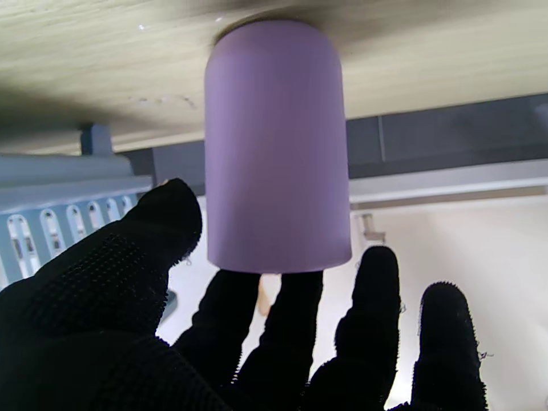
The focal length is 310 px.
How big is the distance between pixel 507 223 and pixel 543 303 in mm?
116

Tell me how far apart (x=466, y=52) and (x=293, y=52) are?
0.533 ft

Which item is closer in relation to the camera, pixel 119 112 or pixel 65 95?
pixel 65 95

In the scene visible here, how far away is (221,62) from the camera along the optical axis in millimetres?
122

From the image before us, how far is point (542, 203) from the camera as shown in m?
0.434

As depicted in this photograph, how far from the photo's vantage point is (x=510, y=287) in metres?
0.442

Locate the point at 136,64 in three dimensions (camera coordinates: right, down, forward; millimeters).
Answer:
(-72, -73, 160)

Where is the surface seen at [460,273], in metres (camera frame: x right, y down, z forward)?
(0.268, 0.097, 0.455)

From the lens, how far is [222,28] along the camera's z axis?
0.434ft

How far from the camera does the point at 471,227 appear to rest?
454 millimetres

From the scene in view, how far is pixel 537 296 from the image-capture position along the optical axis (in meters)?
0.433

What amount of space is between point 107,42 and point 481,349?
55.6cm

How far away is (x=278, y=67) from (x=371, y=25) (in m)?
0.069

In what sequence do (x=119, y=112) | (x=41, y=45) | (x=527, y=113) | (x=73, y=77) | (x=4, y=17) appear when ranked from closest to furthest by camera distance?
(x=4, y=17) < (x=41, y=45) < (x=73, y=77) < (x=119, y=112) < (x=527, y=113)

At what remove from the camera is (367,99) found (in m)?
0.329

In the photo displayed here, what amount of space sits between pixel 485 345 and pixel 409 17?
476 mm

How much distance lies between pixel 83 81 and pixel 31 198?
2.98 inches

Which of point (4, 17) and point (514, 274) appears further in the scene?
point (514, 274)

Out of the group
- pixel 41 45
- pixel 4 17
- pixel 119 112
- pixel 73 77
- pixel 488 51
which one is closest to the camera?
pixel 4 17

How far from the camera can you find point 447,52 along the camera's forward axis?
208 millimetres

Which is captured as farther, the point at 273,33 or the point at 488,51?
the point at 488,51

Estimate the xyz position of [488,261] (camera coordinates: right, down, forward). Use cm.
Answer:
(30.2, 8.0, 44.9)

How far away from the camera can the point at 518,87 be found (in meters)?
0.363
